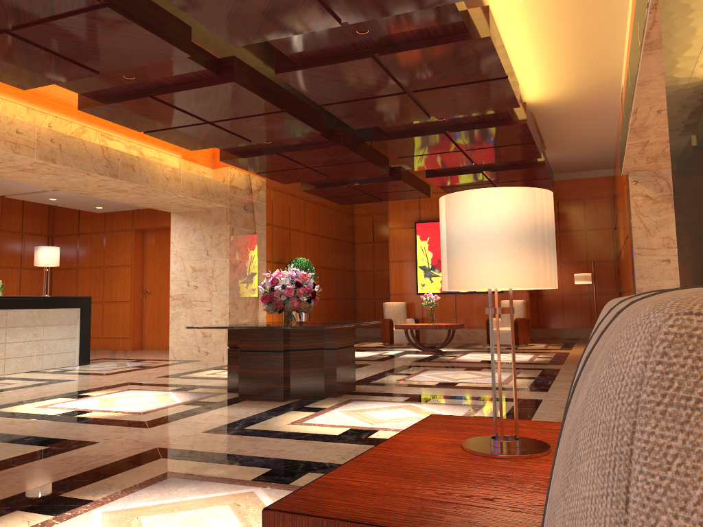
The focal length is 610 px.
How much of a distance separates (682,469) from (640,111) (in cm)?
633

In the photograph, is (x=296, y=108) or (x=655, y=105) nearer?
(x=655, y=105)

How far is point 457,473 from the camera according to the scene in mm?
1506

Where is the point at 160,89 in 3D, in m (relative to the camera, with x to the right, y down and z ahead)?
(-2.10, -1.65, 6.72)

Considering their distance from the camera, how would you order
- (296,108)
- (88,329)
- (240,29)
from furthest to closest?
(88,329) > (296,108) > (240,29)

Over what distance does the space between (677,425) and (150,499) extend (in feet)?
10.7

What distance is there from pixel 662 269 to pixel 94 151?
787 centimetres

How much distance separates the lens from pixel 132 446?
421 cm

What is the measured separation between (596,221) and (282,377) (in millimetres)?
11510

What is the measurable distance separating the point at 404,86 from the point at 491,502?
19.1 ft

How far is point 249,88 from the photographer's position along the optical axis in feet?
21.8

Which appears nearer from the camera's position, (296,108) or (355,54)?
(355,54)

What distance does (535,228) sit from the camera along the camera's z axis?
1.67 metres

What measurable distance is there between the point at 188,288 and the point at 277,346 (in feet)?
18.6

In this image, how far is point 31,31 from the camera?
513cm

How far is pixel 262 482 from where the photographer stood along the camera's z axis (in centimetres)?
331

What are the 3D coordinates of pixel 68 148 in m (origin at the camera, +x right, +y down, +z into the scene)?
(-3.61, -1.15, 7.75)

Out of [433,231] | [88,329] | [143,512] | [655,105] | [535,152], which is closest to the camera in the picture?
[143,512]

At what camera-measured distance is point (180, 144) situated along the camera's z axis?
28.8 feet

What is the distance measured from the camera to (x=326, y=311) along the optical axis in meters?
15.5

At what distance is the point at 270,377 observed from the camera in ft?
19.9

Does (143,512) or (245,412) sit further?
(245,412)

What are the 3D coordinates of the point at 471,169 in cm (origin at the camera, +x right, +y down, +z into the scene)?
(221, -129, 1118)
